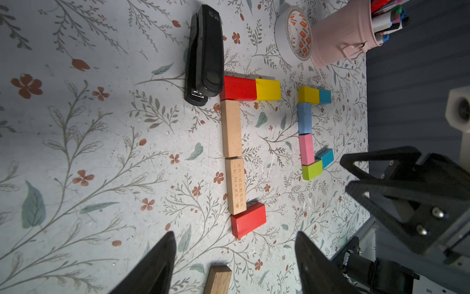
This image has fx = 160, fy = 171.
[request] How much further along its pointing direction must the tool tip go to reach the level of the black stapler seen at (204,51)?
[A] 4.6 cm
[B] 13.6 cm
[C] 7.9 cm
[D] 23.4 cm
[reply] [B]
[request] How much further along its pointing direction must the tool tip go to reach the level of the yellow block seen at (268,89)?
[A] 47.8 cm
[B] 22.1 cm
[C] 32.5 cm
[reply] [B]
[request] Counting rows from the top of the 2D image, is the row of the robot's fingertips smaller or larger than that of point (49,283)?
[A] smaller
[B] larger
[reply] [A]
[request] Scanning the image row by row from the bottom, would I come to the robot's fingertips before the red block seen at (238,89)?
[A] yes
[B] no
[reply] [A]
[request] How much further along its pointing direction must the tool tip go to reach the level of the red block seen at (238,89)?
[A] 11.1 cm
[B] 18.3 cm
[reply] [B]
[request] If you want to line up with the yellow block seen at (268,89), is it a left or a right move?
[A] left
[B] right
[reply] [B]
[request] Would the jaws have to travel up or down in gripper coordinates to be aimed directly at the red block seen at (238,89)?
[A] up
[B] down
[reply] [A]
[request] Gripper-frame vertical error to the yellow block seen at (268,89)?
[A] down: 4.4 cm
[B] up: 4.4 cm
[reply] [B]
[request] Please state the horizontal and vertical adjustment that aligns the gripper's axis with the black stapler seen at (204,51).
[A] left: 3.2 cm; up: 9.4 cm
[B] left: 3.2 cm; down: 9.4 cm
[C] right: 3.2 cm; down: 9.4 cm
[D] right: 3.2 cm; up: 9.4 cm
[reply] [A]
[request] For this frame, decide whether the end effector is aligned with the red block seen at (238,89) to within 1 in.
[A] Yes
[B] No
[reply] [B]
